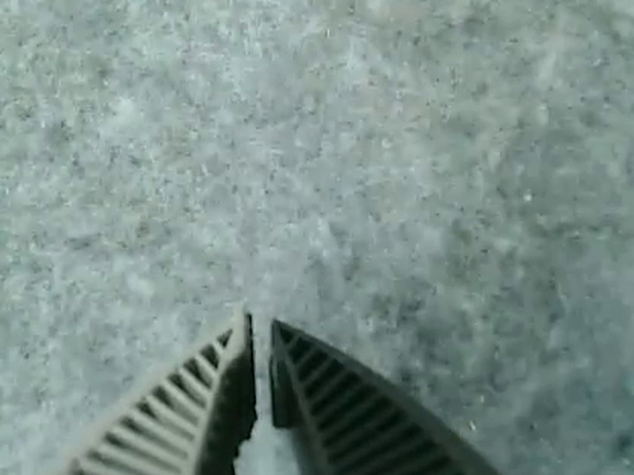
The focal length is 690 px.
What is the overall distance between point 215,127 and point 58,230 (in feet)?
0.16

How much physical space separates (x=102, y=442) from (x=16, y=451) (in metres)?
0.09

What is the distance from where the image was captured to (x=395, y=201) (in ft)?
0.56

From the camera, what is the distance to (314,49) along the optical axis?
0.19 m

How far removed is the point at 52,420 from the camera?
0.560 feet

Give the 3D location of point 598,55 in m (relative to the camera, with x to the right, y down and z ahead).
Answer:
(0.072, -0.047, 0.175)

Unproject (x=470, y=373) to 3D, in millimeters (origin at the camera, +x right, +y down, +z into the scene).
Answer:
(35, 31, 157)

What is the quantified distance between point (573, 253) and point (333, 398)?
3.19 inches

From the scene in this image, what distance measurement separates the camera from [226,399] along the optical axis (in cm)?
10.9

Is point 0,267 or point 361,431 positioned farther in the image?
point 0,267

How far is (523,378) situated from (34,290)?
4.86 inches

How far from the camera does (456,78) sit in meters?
0.18

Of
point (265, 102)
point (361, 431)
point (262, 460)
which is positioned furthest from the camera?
point (265, 102)

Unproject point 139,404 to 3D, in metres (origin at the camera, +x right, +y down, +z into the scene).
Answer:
(-0.027, 0.025, 0.104)

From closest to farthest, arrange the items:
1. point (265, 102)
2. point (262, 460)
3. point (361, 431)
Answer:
point (361, 431) < point (262, 460) < point (265, 102)

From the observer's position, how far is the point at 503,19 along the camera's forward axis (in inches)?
7.16

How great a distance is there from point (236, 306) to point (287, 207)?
0.091 feet

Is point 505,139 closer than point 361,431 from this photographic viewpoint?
No

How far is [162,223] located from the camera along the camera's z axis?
7.04 inches

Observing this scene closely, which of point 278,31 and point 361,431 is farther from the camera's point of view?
point 278,31

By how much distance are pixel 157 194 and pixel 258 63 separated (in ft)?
0.15

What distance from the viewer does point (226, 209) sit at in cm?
17.7

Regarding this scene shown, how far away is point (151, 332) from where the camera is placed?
17.1cm
